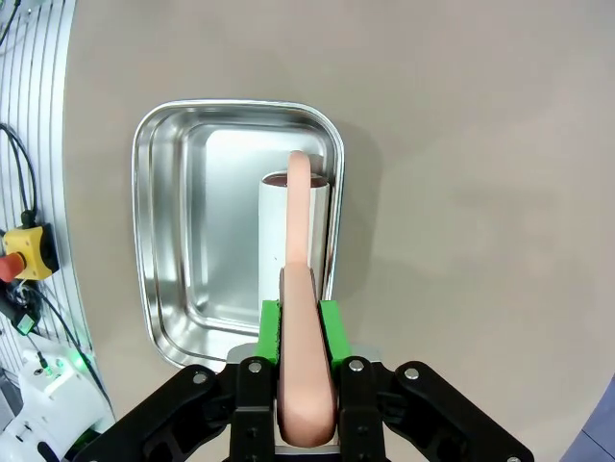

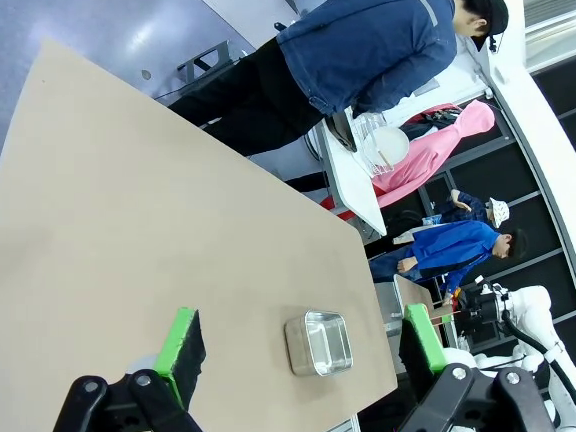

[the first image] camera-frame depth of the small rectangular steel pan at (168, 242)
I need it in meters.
0.245 m
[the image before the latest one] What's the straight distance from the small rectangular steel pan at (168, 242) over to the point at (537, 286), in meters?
0.297 m
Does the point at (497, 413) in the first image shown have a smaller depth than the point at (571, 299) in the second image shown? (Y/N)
Y
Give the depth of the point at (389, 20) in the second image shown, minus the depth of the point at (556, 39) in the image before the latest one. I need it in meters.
0.734 m
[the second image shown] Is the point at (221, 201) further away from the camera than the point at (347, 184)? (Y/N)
N
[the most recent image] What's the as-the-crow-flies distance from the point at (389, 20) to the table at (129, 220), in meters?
0.897 m
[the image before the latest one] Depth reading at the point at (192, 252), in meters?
0.265 m
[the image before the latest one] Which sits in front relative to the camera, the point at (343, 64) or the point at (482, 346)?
The point at (343, 64)
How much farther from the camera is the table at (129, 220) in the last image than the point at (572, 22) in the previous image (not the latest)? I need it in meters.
0.267 m
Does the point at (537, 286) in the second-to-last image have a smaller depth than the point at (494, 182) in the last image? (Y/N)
Y
